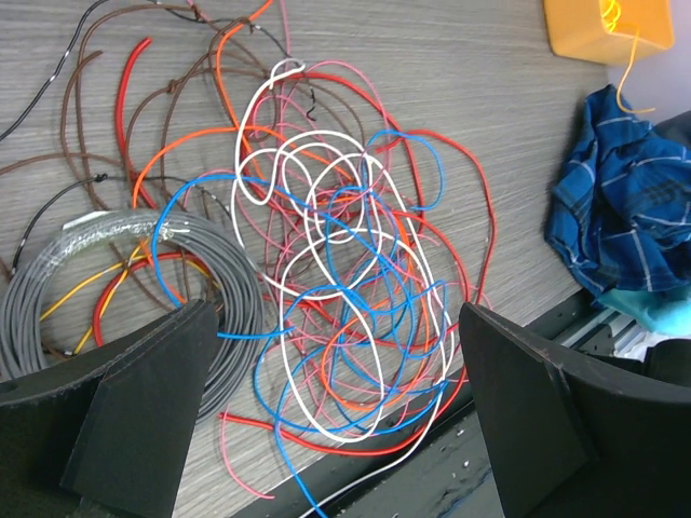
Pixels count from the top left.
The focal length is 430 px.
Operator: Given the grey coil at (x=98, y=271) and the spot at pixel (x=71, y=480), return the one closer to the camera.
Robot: The spot at pixel (x=71, y=480), it seems.
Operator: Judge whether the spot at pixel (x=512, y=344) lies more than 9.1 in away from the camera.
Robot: No
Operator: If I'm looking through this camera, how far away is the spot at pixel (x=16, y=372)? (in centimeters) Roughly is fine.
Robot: I'd estimate 18 cm.
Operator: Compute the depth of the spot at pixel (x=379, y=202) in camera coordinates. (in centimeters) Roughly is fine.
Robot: I'd say 30 cm.
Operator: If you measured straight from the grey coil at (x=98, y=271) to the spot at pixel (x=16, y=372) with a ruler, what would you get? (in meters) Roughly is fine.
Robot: About 0.05 m apart.
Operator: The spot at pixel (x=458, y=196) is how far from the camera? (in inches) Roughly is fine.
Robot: It's 15 in away.
